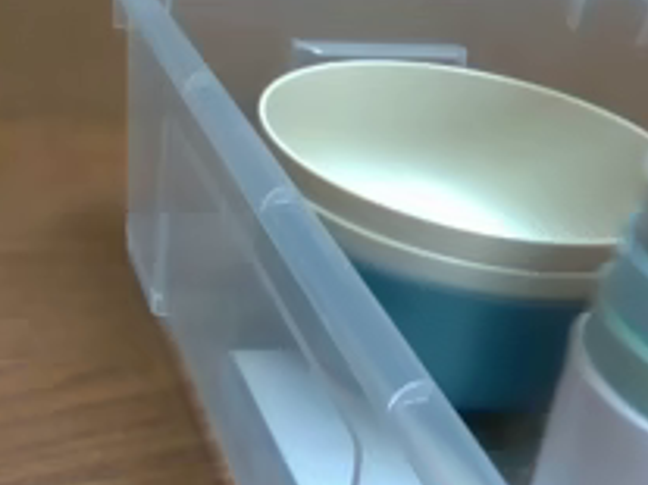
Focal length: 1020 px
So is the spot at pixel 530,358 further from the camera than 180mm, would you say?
Yep.
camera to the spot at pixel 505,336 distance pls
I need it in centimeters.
Somewhere near 36.5cm.
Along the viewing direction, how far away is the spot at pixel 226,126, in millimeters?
Depth: 297mm.
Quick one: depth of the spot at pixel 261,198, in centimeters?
Close to 26.3cm.
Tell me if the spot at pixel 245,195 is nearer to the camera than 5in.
Nope.
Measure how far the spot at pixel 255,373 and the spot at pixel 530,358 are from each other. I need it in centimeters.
The distance is about 11.1cm.
